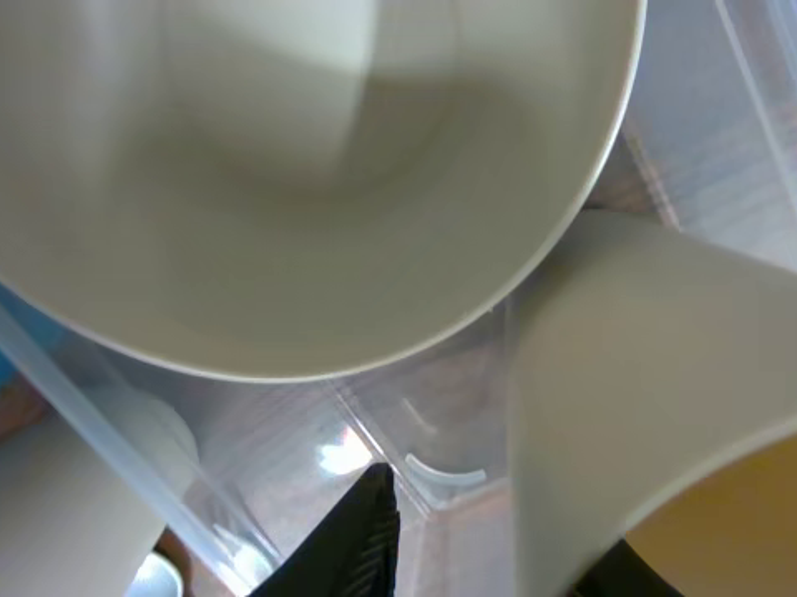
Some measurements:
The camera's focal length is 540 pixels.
For pointing at the container @ (729, 130), the required shift in the wrist image is up.
Measured sideways from the fingers, the position of the container @ (729, 130) is 101 millimetres to the right.
